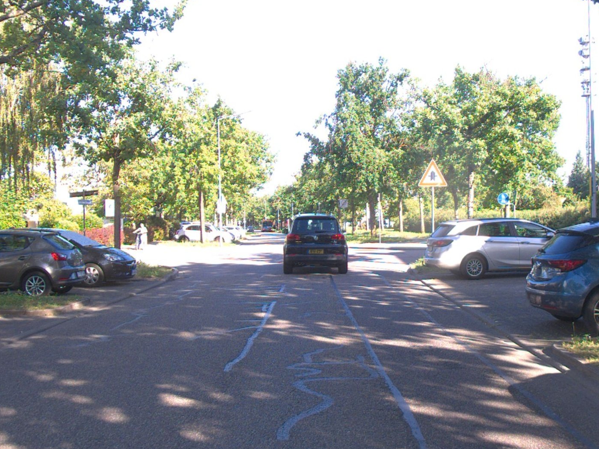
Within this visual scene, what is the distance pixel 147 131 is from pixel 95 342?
481 inches

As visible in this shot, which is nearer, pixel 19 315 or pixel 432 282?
pixel 19 315

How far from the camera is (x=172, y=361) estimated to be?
792cm

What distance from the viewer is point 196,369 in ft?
24.2

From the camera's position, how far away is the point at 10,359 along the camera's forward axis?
28.7 feet

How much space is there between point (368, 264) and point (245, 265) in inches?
174

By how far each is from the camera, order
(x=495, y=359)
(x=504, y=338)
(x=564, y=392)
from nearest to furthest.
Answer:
(x=564, y=392), (x=495, y=359), (x=504, y=338)

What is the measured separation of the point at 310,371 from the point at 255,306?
5.47 m

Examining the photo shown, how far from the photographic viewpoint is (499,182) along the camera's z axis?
39921 millimetres

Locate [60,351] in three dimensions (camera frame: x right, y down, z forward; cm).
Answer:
(-310, 158, 925)

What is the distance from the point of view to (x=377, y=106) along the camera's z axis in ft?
158

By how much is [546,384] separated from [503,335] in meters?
2.95

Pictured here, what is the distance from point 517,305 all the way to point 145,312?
21.8 ft

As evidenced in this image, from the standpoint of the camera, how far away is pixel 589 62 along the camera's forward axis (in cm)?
2196

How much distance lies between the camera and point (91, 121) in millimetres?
21001

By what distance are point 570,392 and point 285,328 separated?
177 inches

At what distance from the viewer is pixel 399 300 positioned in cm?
1325

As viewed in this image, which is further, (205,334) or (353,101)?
(353,101)

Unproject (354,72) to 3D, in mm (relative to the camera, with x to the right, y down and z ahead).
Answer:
(3869, -10119, 48217)

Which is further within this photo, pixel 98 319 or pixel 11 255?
pixel 11 255

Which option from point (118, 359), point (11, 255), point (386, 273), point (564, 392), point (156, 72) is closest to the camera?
point (564, 392)

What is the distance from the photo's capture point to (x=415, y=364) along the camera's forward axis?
24.5 ft

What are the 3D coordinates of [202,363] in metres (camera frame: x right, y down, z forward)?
(-1.05, 1.43, 7.63)
